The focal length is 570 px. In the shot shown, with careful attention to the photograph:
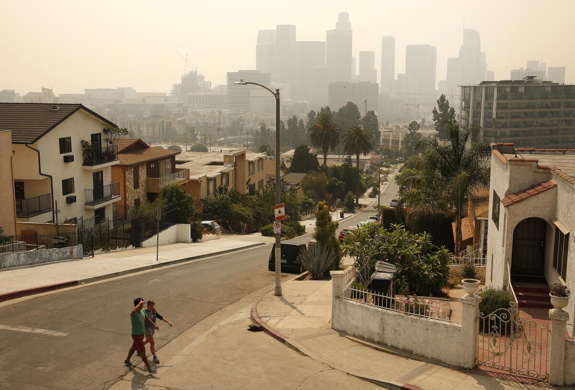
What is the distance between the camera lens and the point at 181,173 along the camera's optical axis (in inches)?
2016

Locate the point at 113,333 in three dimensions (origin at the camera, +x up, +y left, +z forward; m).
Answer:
(-3.52, 4.40, 14.36)

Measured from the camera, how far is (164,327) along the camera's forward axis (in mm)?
15508

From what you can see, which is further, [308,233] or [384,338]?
[308,233]

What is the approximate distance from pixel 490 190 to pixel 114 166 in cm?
3128

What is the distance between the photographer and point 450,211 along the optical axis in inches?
1273

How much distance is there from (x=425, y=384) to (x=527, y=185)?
24.5ft

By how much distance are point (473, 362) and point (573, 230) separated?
13.2ft

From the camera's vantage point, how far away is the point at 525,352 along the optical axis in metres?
11.8

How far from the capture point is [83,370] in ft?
38.7

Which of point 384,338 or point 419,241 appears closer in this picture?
point 384,338

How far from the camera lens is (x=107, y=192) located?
1622 inches

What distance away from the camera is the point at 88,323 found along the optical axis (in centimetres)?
1506

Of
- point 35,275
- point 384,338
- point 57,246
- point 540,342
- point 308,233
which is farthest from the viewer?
point 308,233

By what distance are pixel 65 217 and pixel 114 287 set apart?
706 inches

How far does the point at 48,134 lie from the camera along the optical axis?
113 ft

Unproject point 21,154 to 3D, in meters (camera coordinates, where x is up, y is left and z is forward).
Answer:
(2.33, 15.35, 32.75)

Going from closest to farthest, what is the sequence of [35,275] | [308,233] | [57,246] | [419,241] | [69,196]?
1. [419,241]
2. [35,275]
3. [57,246]
4. [69,196]
5. [308,233]

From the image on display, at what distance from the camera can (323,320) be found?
15945 mm

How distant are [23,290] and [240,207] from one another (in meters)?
34.7

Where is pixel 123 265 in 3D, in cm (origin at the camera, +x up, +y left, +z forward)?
(-311, 722, 2502)

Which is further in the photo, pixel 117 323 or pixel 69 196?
pixel 69 196

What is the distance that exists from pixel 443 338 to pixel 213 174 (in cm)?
4604
